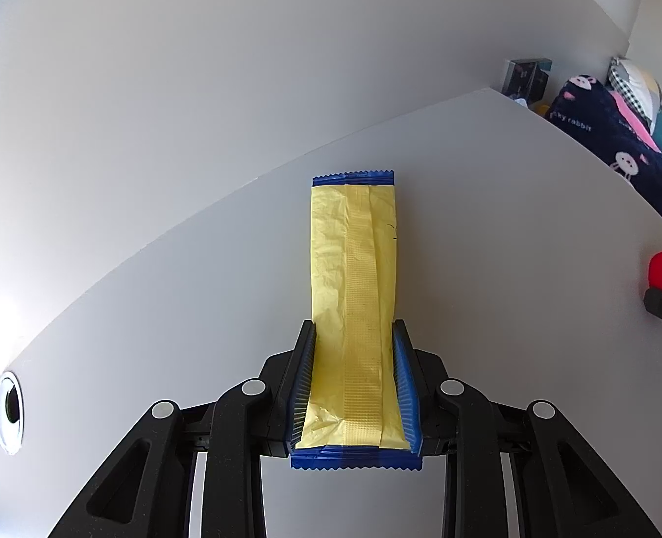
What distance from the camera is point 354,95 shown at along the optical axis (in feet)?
0.642

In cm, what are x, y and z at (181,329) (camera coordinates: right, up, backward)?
(-7.8, -3.1, -14.1)

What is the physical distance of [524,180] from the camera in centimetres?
19.2

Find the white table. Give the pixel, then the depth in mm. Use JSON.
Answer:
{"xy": [501, 246], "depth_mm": 160}

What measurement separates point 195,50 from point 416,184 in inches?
6.20

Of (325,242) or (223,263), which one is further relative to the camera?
(223,263)

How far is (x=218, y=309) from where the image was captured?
0.146 meters

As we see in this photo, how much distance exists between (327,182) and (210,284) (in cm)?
8.6

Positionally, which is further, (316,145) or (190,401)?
(316,145)

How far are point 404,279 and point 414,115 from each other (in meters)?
0.170

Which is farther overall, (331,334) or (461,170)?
(461,170)

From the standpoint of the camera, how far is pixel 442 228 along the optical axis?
0.552 feet

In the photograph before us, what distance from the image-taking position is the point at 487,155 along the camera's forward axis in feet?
0.681

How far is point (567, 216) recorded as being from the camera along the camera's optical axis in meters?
0.172

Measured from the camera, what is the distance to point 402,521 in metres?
0.090

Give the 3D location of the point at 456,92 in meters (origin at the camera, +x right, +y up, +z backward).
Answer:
(0.129, 0.187, -0.260)

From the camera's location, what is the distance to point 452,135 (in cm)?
22.1

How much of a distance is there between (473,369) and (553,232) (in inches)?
4.67
